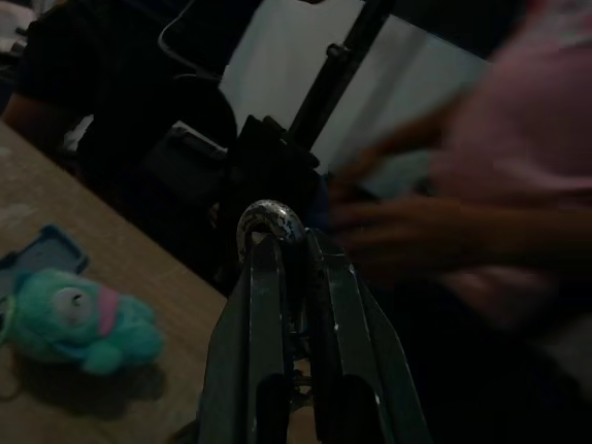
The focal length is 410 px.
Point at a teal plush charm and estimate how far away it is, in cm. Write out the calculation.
Location: (70, 319)
Edge pixels: (16, 308), (162, 343)
Span in the image = √((162 − 16)² + (343 − 308)²) = 150 px
Physical span ≈ 9.1 cm
Depth = focal length × physical span ÷ span in the image = 410 × 9.1 ÷ 150 = 24.9 cm
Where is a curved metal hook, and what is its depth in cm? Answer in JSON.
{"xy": [269, 214], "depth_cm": 10.6}
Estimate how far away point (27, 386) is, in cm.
25.1
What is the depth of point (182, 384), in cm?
29.5
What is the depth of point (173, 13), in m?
0.83
